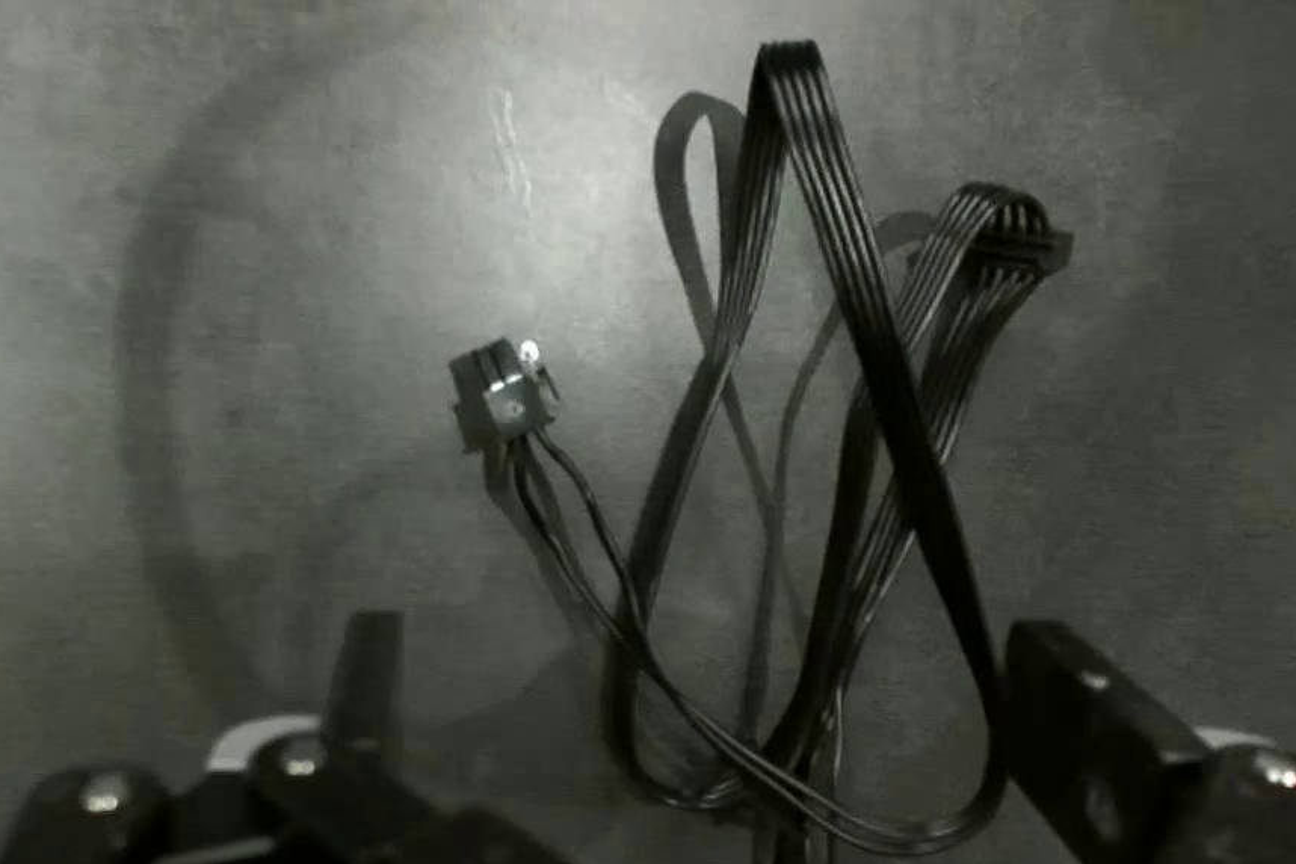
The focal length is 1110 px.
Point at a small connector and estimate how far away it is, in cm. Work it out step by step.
Location: (505, 387)
Endpoints: (455, 412), (547, 373)
Span in pixels = √((547 - 455)² + (412 - 373)²) = 100 px
Real span ≈ 2.2 cm
Distance = focal length × real span / span in pixels = 1110 × 2.2 / 100 = 24.4 cm
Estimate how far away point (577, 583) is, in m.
0.253
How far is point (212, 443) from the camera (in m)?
0.233
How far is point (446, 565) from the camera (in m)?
0.247
